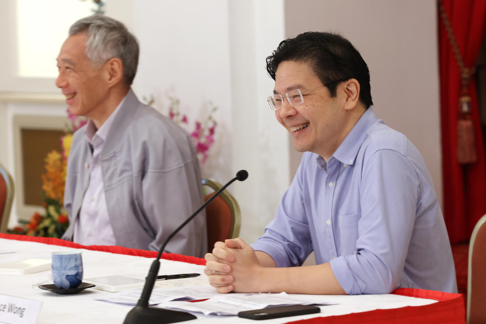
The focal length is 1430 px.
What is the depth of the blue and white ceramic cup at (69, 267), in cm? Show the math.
Edges: (67, 251), (67, 289)
Actual size across the line of sight ≈ 7.3 cm
Size in the image = 289 - 251 = 38 px
Distance = focal length · actual size / size in the image = 1430 · 7.3 / 38 = 274.7 cm
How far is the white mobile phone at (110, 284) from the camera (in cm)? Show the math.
Edges: (83, 281), (145, 281)
Actual size across the line of sight ≈ 12.1 cm
Size in the image = 145 - 83 = 62 px
Distance = focal length · actual size / size in the image = 1430 · 12.1 / 62 = 279.1 cm
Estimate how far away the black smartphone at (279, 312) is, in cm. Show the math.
Edges: (238, 317), (318, 306)
Actual size across the line of sight ≈ 14.2 cm
Size in the image = √((318 - 238)² + (317 - 306)²) = 81 px
Distance = focal length · actual size / size in the image = 1430 · 14.2 / 81 = 250.7 cm
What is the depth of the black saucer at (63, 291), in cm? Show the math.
Edges: (39, 288), (95, 285)
Actual size across the line of sight ≈ 10.7 cm
Size in the image = √((95 - 39)² + (288 - 285)²) = 56 px
Distance = focal length · actual size / size in the image = 1430 · 10.7 / 56 = 273.2 cm
